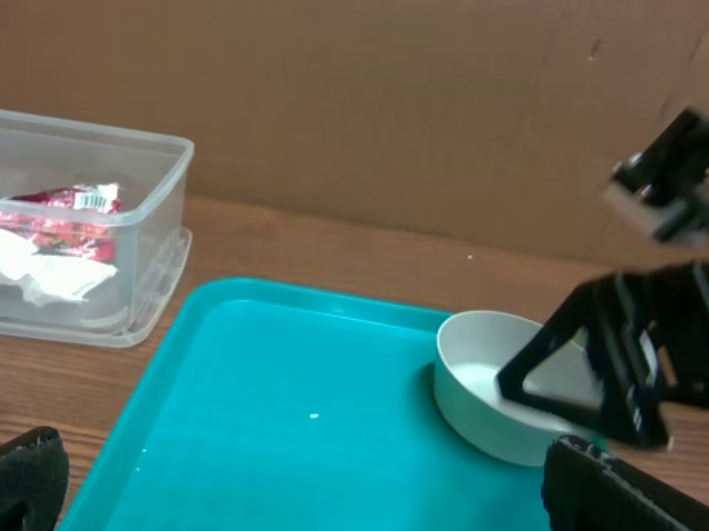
Imagine arms parked at each side of the frame. Which arm, right or left, would need to stretch more to reach the red snack wrapper located at (65, 237)? Answer: Right
If someone looks at a mirrored copy of this photo, which side, right or left, should they search for the red snack wrapper located at (65, 237)? Answer: Right
